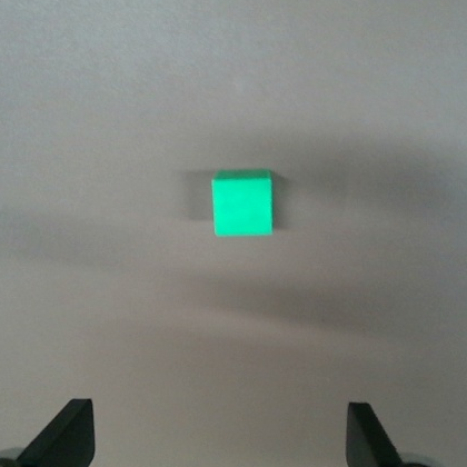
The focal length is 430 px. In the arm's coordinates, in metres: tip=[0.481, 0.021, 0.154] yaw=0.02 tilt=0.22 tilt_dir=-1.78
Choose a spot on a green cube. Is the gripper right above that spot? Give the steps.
Green cube: pixel (240, 191)
Spot straight below the gripper: (244, 286)
Error right in the image ≈ 0.002 m
Error up in the image ≈ 0.075 m
Image right, in the arm's axes = (cos(yaw), sin(yaw)) = (cos(0.02), sin(0.02)) = (1.000, 0.020)
Image up, in the arm's axes = (-sin(yaw), cos(yaw)) = (-0.020, 1.000)
Move = error right * image right + error up * image up = 0.002 * (1.000, 0.020) + 0.075 * (-0.020, 1.000) = (0.001, 0.075) m
Target = tip + move = (0.481, 0.021) + (0.001, 0.075) = (0.482, 0.096) m
Distance to move = sqrt(0.001^2 + 0.075^2) = 0.075 m
Lined up (within 0.02 m)? 0.075 >= 0.02, so no
